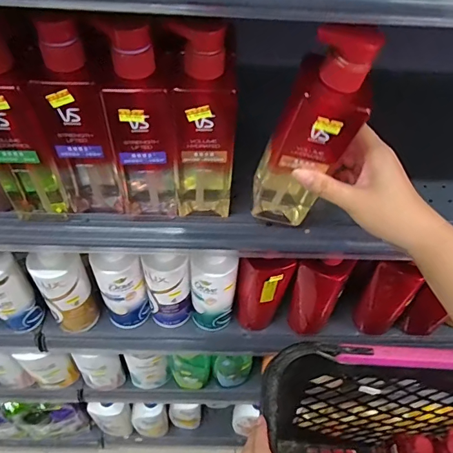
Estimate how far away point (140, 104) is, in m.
0.389
